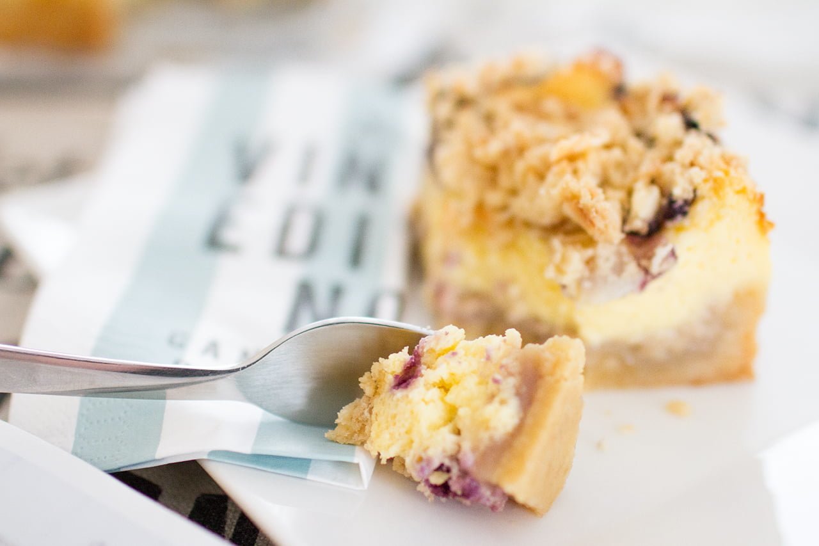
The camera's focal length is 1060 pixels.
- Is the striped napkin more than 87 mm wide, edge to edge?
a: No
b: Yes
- b
